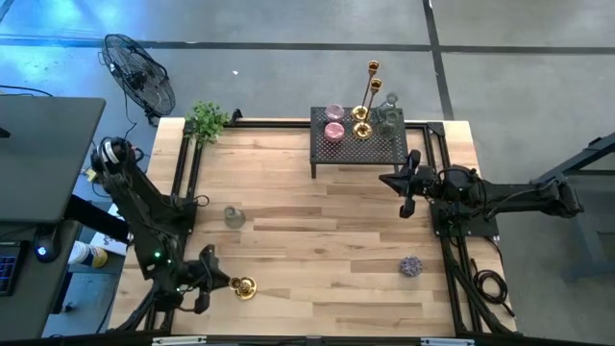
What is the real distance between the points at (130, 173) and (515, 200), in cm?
96.3
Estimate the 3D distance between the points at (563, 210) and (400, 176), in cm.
41.7
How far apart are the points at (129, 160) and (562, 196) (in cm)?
109.3
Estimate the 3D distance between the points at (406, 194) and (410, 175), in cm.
5.3
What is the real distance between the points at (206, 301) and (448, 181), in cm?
67.1
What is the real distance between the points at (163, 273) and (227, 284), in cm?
18.8
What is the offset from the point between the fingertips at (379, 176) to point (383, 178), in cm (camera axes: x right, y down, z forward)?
1.1, 0.5, -1.0
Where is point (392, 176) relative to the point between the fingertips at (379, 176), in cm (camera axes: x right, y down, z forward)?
3.4, 0.0, -1.2
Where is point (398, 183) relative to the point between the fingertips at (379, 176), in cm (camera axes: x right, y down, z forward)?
4.6, 1.8, -2.4
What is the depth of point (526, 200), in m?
0.793
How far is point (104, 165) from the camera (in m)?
0.704
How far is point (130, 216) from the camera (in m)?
0.692
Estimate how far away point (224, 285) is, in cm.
84.5
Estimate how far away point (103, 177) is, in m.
0.674
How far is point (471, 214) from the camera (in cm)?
89.4
